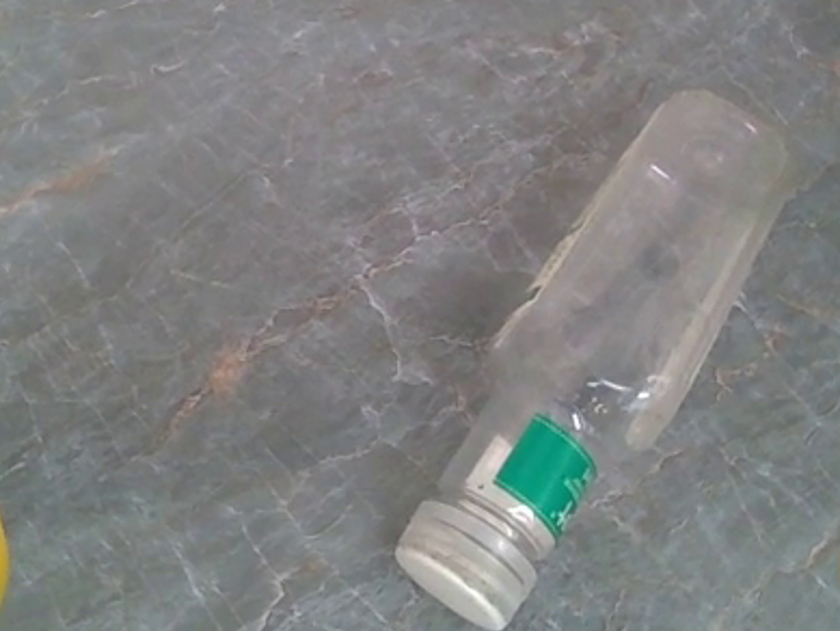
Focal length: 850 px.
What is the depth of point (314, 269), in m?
0.329
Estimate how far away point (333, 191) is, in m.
0.349
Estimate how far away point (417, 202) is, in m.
0.355
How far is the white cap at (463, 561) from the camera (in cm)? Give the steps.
Actual size ≈ 3.8 cm
Opposite edges: (409, 525), (520, 599)
Apparent size = √((520 - 409)² + (599 - 525)²) = 133 px
Depth = focal length · actual size / apparent size = 850 · 3.8 / 133 = 24.3 cm
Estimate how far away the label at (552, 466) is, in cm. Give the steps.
Actual size ≈ 2.5 cm
Opposite edges: (527, 505), (573, 436)
Apparent size = √((573 - 527)² + (505 - 436)²) = 83 px
Depth = focal length · actual size / apparent size = 850 · 2.5 / 83 = 25.6 cm
